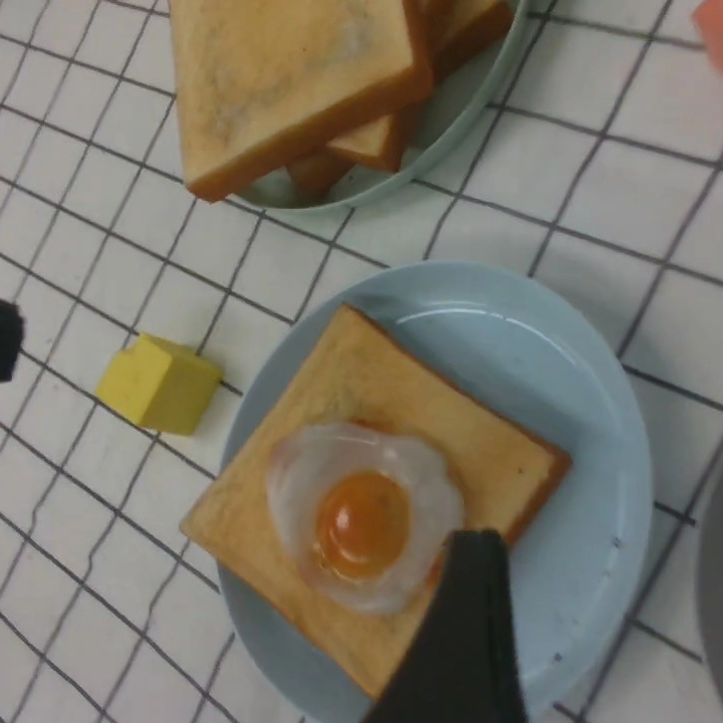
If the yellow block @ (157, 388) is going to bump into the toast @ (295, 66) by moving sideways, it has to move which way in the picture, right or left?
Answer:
Right
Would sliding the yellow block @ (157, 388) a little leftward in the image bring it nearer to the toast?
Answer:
No
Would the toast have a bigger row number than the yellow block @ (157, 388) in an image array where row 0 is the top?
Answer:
No
